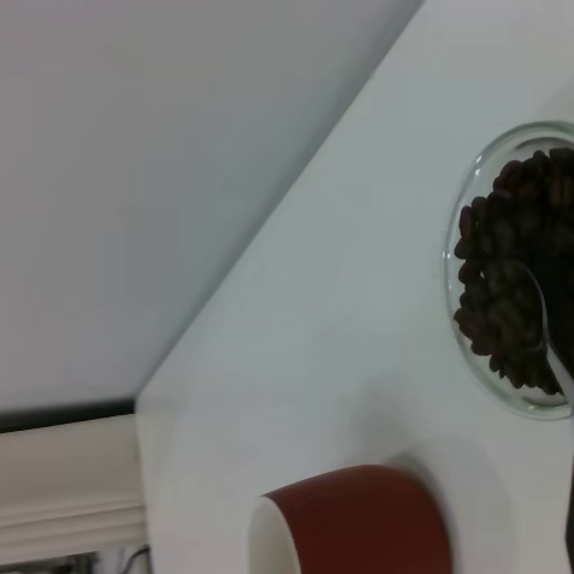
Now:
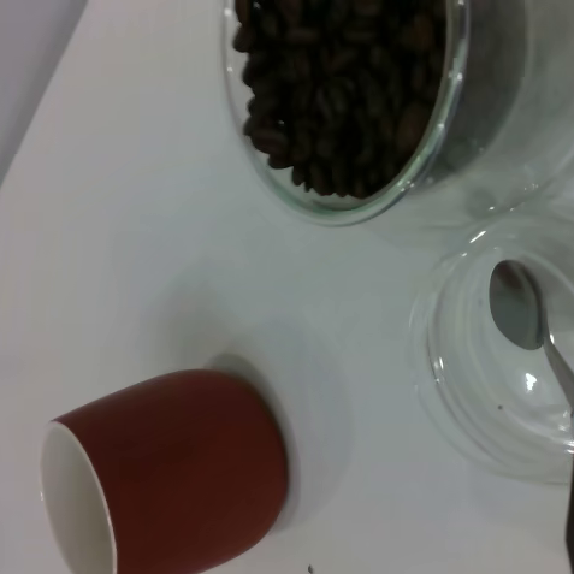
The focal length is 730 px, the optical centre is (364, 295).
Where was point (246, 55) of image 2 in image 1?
[464, 261]
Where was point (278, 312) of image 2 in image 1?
[457, 430]
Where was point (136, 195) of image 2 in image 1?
[344, 298]
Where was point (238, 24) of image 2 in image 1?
[460, 237]
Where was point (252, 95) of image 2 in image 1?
[464, 291]
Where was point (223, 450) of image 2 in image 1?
[396, 548]
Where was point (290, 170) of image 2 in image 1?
[489, 358]
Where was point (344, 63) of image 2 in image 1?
[545, 283]
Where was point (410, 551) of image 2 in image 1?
out of view
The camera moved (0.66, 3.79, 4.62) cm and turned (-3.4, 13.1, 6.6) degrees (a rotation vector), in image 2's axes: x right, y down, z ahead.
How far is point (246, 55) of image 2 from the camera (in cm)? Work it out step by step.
Match in image 1: (464, 261)
Lens distortion: small
Corrected for the turn = (464, 261) rotated by (3.4, -13.1, -6.6) degrees = (290, 216)
Disparity in y = 216 − 55 = 161 px
Pixels from centre = 216 − 295 = -79 px
Depth = (focal length × move down − pixels from centre × move ahead) ÷ disparity = (730 × 3.79 − (-79) × 4.62) ÷ 161 = (2766.7 − (-364.98)) ÷ 161 = 3131.68 ÷ 161 = 19.5 cm
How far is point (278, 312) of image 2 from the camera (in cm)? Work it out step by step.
Match in image 1: (457, 430)
Lens distortion: small
Corrected for the turn = (457, 430) rotated by (3.4, -13.1, -6.6) degrees = (302, 383)
Disparity in y = 383 − 312 = 71 px
Pixels from centre = 383 − 295 = 88 px
Depth = (focal length × move down − pixels from centre × move ahead) ÷ disparity = (730 × 3.79 − 88 × 4.62) ÷ 71 = (2766.7 − 406.56) ÷ 71 = 2360.14 ÷ 71 = 33.2 cm
